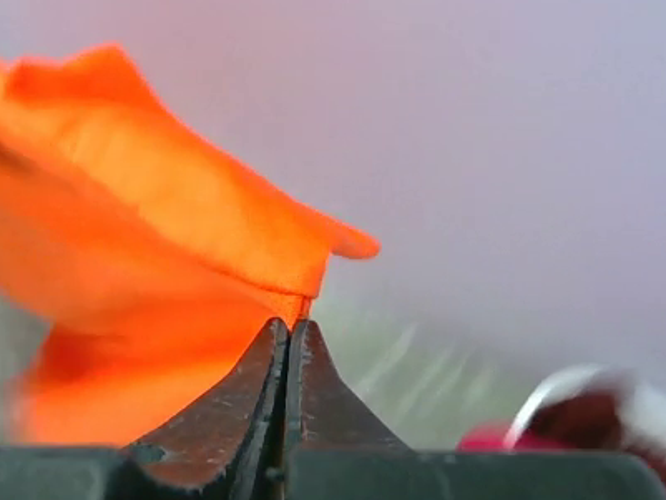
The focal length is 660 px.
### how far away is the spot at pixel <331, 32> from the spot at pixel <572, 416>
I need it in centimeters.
39.1

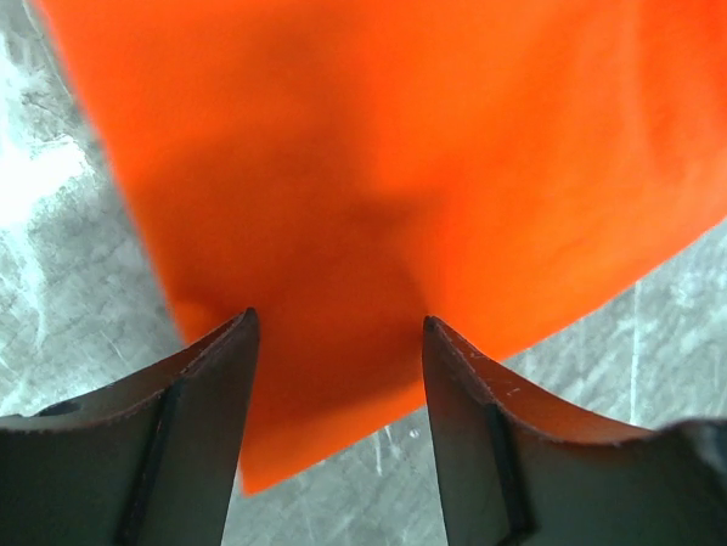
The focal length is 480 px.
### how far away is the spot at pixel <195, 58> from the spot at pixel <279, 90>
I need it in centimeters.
2.4

